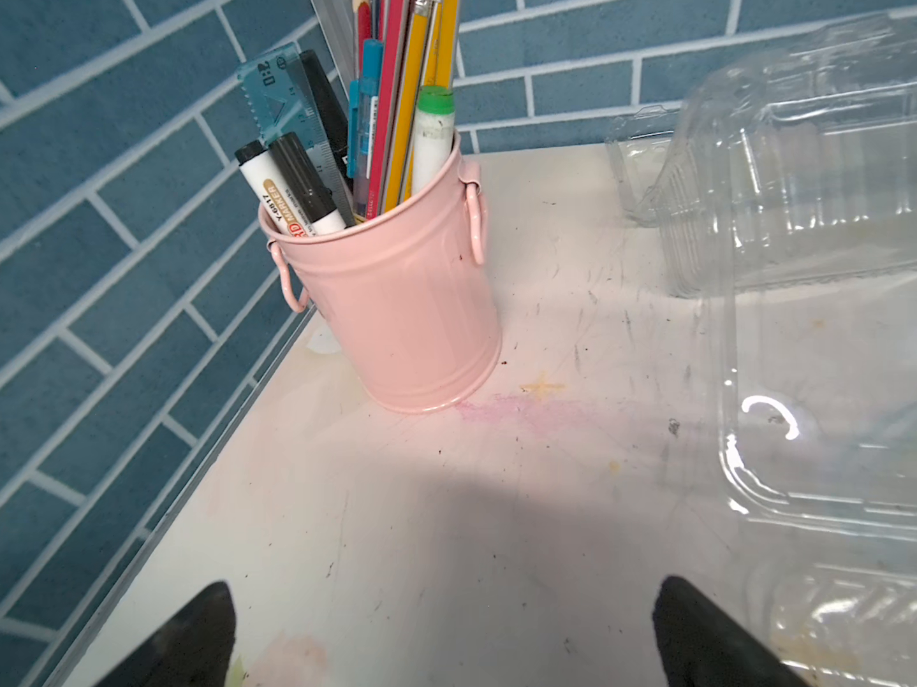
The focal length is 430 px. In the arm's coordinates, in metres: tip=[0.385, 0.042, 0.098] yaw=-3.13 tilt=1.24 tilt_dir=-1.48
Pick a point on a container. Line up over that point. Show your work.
Container: pixel (396, 283)
Going straight down, the gripper lands at: (501, 658)
Offset right in the picture ≈ -0.024 m
Offset up in the picture ≈ 0.115 m
Picture right, in the arm's axes = (cos(yaw), sin(yaw)) = (cos(-3.13), sin(-3.13)) = (-1.000, -0.012)
Picture up, in the arm's axes = (-sin(yaw), cos(yaw)) = (0.012, -1.000)
Move = offset right × picture right + offset up × picture up = -0.024 × (-1.000, -0.012) + 0.115 × (0.012, -1.000) = (0.025, -0.115) m
Goal = tip + move = (0.385, 0.042) + (0.025, -0.115) = (0.410, -0.073) m
Length of the move = √(0.025² + (-0.115)²) = 0.118 m
Lined up before the move (within 0.02 m)? 0.118 ≥ 0.02, so no
